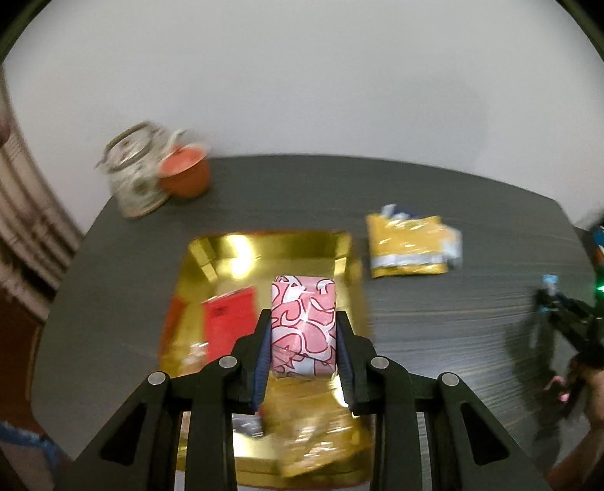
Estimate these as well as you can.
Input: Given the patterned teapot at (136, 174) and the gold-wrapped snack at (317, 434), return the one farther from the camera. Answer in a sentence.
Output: That's the patterned teapot.
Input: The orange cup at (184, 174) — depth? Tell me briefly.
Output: Estimated at 30.9 cm.
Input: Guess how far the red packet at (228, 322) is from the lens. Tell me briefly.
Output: Roughly 21.7 cm from the viewpoint.
